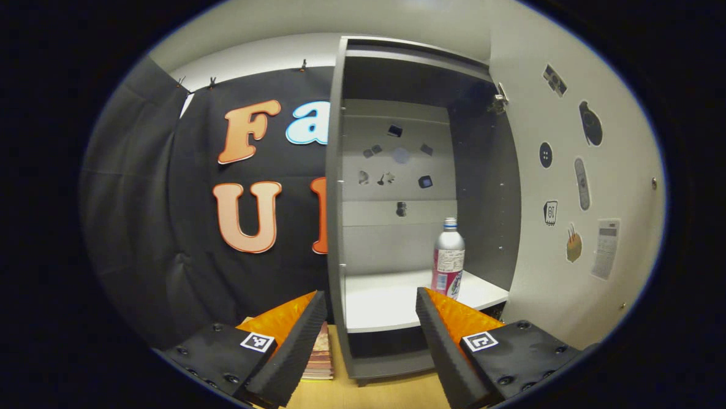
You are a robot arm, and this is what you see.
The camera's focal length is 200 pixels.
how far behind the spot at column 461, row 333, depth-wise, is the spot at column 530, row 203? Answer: Compared with the spot at column 461, row 333, the spot at column 530, row 203 is farther from the lens by 20.0 centimeters.
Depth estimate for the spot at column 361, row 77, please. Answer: Relative to the camera, the spot at column 361, row 77 sits at a depth of 39.6 centimeters.
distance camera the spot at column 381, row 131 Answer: The depth of the spot at column 381, row 131 is 57.3 centimeters.
